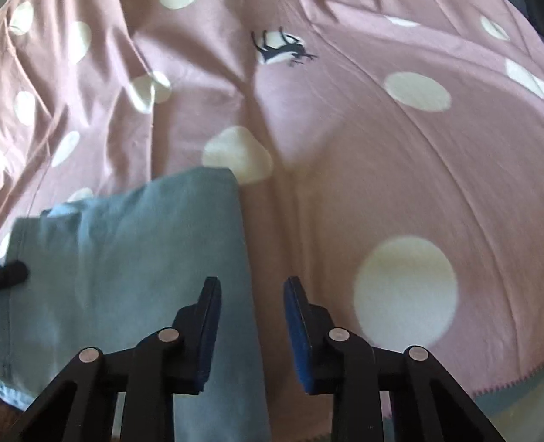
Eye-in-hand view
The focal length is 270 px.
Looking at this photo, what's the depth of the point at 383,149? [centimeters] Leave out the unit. 18.8
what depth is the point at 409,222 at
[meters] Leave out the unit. 0.160
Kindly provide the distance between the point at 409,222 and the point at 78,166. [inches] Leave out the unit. 14.8
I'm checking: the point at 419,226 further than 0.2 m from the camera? Nope.
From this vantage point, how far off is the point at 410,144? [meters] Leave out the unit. 0.183
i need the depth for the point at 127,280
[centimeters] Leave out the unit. 15.8
